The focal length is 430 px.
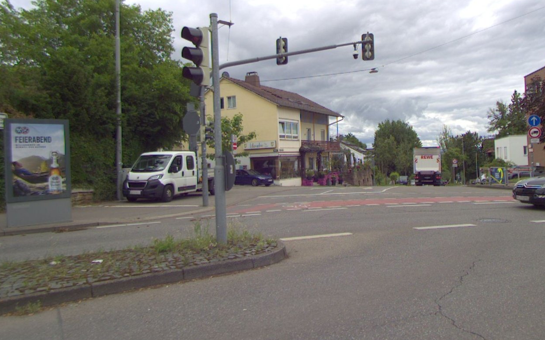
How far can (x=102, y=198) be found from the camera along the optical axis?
1932cm

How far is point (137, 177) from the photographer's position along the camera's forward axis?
60.4ft

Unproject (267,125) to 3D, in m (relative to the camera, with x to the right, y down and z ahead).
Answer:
(-0.42, -3.97, 39.15)

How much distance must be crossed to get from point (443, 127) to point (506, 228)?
58.9m

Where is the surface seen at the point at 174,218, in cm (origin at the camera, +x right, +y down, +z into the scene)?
(-260, 122, 1170)

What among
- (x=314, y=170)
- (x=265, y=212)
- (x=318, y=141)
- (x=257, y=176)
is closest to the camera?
(x=265, y=212)

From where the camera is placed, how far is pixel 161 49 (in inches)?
994

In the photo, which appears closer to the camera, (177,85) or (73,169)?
(73,169)

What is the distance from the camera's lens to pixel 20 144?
10.9 metres

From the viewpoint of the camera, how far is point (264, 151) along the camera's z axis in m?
39.5

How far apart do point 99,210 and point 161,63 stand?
1073cm

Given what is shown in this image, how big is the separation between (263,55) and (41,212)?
889 cm

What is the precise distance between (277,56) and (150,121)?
363 inches

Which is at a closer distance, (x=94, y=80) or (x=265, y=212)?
(x=265, y=212)

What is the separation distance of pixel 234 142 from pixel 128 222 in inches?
982

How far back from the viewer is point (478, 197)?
49.5 feet

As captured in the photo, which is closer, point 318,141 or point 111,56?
point 111,56

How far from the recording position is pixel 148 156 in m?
20.7

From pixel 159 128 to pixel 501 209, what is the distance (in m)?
17.5

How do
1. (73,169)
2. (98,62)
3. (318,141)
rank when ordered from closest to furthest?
(73,169), (98,62), (318,141)

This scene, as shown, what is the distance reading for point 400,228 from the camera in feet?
28.3

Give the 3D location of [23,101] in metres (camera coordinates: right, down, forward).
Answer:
(-9.00, -2.40, 16.16)

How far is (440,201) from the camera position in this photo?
14029 mm
